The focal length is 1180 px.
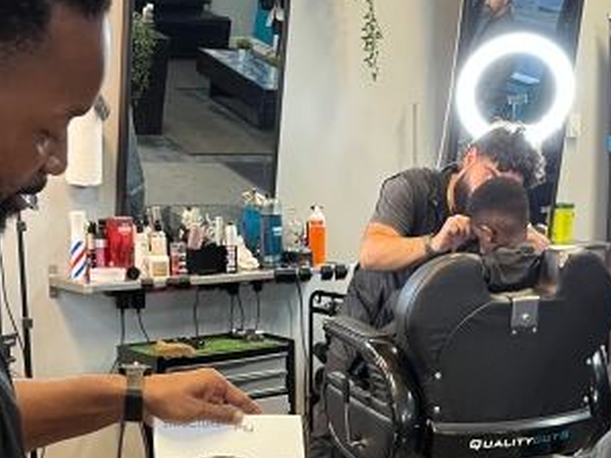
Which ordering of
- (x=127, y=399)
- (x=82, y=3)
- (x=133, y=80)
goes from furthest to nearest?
(x=133, y=80) → (x=127, y=399) → (x=82, y=3)

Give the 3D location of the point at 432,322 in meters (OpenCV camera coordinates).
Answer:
(0.32, 0.24, 2.98)

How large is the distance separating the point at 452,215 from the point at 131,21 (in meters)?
1.44

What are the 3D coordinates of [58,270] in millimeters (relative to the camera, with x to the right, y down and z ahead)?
(-926, 158, 4459)

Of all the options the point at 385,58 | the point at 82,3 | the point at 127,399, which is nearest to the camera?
the point at 82,3

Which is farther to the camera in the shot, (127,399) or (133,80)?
(133,80)

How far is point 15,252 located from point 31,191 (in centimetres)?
337

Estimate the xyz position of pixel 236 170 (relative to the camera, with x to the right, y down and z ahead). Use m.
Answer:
(-0.28, -0.23, 4.79)

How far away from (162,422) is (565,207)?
446 cm

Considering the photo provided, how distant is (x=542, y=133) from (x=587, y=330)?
254cm

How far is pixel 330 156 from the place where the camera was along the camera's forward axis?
520 cm

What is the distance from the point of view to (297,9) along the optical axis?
16.4ft

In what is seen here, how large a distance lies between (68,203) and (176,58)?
2.26 feet

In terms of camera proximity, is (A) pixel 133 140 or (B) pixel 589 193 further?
(B) pixel 589 193

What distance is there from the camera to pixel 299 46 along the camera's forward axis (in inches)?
198

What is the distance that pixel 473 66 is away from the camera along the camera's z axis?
5.33m

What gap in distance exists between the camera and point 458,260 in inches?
118

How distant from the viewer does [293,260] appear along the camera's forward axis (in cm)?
490

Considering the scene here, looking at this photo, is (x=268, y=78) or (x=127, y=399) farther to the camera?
(x=268, y=78)

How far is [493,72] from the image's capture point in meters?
5.41

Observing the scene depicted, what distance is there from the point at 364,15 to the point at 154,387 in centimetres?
377

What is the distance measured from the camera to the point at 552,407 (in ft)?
10.4

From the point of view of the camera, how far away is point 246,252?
4.74m
